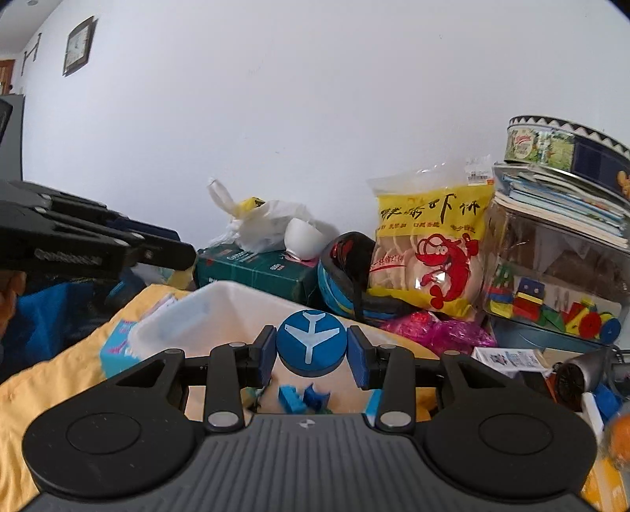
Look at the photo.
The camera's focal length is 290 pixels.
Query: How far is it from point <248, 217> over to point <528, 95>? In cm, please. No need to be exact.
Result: 66 centimetres
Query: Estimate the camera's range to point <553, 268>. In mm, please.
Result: 345 millimetres
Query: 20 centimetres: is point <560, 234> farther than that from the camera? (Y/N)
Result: Y
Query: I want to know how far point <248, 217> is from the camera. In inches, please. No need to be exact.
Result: 24 inches
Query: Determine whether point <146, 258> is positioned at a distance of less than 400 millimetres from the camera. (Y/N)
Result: Y
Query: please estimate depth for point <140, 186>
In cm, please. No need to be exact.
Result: 88 centimetres
